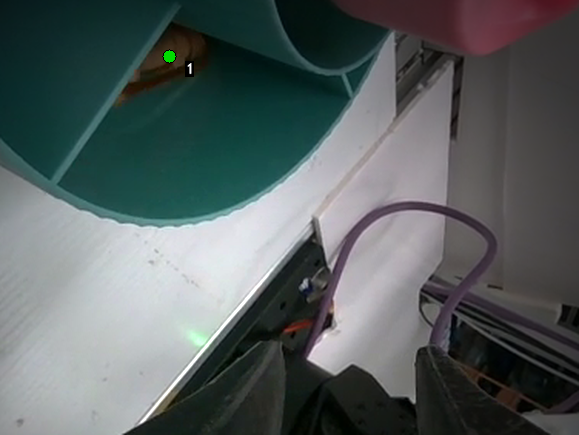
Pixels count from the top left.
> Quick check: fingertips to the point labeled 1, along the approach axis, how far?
About 0.090 m.
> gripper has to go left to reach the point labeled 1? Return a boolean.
True
